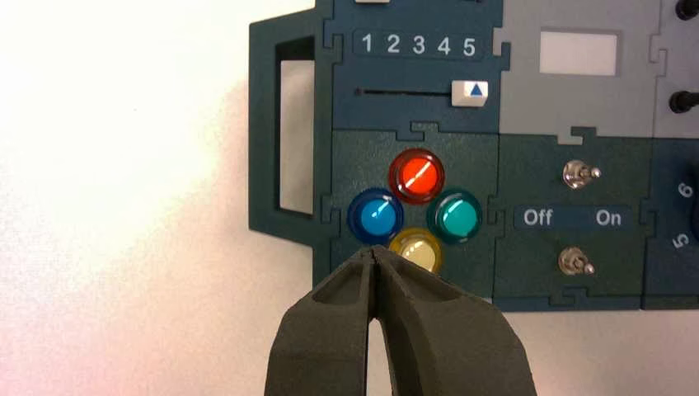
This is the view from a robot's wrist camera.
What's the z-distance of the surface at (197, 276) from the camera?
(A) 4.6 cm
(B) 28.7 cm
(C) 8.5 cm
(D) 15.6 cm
(B) 28.7 cm
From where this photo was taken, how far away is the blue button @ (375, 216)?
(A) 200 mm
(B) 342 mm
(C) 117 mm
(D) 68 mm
(A) 200 mm
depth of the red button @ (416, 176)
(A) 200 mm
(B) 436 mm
(A) 200 mm
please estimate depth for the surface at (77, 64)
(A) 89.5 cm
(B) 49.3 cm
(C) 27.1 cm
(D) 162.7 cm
(C) 27.1 cm
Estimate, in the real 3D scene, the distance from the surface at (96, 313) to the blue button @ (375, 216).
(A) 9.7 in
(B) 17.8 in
(A) 9.7 in
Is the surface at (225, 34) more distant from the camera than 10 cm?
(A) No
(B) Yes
(B) Yes
